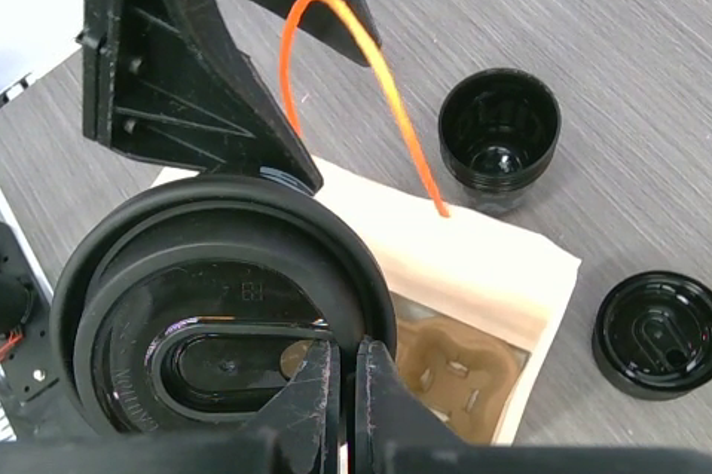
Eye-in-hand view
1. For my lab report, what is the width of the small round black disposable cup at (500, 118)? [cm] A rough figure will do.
Approximately 9 centimeters
